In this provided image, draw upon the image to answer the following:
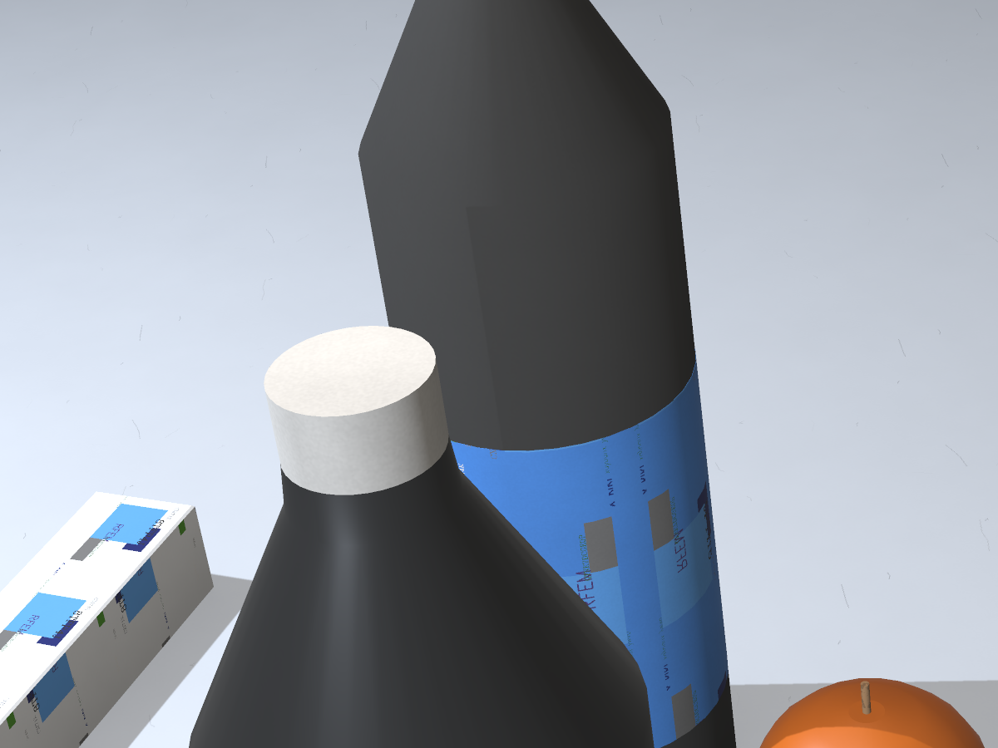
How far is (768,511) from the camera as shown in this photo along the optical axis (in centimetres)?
91.0

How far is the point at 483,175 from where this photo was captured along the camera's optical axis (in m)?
0.639

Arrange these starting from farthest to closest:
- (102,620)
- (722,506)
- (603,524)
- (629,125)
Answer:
(722,506) > (102,620) > (603,524) > (629,125)

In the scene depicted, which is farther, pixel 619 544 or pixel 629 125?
pixel 619 544

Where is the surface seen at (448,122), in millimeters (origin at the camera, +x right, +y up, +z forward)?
(-13, 67, 642)

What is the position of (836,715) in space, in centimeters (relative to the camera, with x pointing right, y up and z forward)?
(9.8, -9.9, 70.1)

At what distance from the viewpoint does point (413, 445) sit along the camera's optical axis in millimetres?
412

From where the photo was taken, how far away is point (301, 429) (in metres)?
0.409

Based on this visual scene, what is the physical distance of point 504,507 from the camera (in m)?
0.691

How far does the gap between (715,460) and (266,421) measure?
0.195m

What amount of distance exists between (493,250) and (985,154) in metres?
0.546

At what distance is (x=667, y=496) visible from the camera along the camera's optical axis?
0.702 meters

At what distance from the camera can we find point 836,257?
107.1cm

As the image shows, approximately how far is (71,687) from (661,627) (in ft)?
0.748

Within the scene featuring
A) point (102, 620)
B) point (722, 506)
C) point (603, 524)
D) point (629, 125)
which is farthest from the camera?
point (722, 506)

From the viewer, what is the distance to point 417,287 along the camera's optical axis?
666 mm

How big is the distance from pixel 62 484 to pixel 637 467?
373 mm

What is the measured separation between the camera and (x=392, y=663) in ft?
1.371

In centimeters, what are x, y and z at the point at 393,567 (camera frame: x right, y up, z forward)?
(-1.8, -3.3, 41.7)

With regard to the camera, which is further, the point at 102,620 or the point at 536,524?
the point at 102,620

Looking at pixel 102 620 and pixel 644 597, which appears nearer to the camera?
pixel 644 597

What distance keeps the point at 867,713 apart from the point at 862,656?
0.432 ft

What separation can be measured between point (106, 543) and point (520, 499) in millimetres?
244
